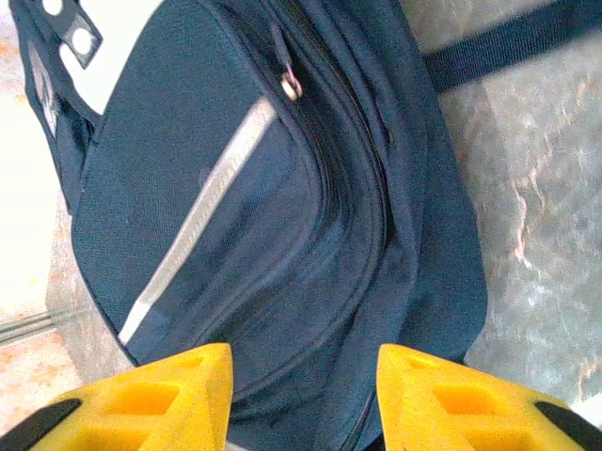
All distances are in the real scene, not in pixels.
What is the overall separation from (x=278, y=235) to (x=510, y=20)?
0.516ft

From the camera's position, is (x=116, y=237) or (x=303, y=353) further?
(x=116, y=237)

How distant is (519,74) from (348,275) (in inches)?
5.16

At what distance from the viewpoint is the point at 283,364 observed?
19.8 centimetres

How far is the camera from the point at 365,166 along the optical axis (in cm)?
16.3

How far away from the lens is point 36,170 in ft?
1.96

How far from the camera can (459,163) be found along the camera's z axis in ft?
0.68

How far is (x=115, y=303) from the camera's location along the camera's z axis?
0.29m

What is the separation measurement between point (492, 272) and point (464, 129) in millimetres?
82

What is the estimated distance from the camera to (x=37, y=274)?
757 mm

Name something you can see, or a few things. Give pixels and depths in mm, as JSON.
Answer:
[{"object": "dark strap", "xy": [508, 38], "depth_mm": 181}]

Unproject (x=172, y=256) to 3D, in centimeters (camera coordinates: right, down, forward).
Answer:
(-9.0, 2.3, 24.9)

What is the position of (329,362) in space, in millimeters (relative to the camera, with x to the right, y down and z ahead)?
(13, 73, 191)

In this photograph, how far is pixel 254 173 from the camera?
194mm

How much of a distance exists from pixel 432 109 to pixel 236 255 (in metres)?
0.13

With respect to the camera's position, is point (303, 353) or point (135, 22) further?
point (135, 22)

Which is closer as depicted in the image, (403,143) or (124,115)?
(403,143)

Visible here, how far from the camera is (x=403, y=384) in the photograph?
7.2 cm
